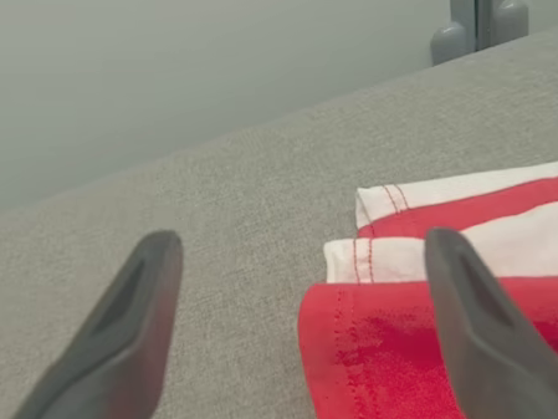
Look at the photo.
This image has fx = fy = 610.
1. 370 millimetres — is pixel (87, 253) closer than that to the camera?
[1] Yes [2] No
1
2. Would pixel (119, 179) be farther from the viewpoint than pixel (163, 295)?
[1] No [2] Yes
2
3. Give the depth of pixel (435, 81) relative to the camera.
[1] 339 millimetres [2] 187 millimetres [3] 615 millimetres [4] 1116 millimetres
1
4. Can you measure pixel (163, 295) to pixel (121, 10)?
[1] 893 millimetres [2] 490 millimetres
2
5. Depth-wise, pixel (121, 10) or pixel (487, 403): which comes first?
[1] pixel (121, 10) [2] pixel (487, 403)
2
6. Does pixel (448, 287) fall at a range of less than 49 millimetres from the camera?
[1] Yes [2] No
2
